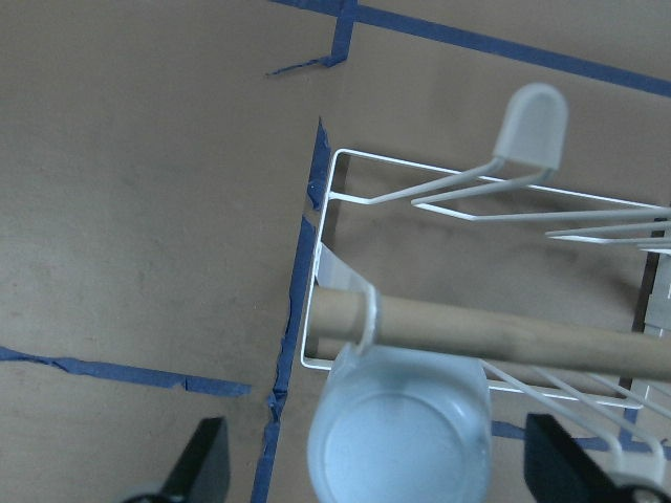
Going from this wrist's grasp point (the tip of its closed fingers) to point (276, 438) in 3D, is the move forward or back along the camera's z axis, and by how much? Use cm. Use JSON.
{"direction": "forward", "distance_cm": 14.8}

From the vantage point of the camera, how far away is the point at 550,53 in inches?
11.92

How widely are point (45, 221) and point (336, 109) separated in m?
0.18

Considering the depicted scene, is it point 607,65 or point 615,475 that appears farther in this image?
point 607,65

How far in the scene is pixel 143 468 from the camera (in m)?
0.30

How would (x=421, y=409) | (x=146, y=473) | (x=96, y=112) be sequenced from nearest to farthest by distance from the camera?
(x=421, y=409), (x=96, y=112), (x=146, y=473)

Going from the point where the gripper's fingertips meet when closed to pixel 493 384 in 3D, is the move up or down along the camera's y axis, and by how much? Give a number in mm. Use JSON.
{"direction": "down", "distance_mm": 28}

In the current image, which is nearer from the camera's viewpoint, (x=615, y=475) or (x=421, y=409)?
(x=421, y=409)

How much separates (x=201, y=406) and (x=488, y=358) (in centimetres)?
22.0

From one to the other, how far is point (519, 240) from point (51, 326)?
0.958 feet

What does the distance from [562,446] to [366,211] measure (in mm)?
194

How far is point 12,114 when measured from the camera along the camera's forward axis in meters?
0.28

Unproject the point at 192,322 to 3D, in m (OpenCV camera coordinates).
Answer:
(-0.091, 0.045, 0.296)

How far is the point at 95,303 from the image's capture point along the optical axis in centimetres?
29.0

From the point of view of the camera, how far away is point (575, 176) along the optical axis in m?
0.31

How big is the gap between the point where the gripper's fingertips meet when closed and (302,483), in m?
0.18

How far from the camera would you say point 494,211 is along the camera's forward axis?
12.03 inches

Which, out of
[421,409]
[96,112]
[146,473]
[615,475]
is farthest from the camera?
[146,473]

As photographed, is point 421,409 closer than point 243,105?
Yes

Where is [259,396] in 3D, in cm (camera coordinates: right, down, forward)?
(-5.2, 9.3, 30.4)

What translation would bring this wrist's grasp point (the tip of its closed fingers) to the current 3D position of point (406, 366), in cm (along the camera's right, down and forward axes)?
(1.0, -2.2, -0.2)

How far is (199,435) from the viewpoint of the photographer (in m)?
0.13

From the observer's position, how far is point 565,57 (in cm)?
30.4

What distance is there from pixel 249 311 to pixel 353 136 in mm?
125

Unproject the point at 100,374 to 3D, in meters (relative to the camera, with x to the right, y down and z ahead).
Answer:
(-0.147, 0.077, 0.293)

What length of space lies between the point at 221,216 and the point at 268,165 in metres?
0.04

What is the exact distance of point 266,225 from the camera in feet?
0.97
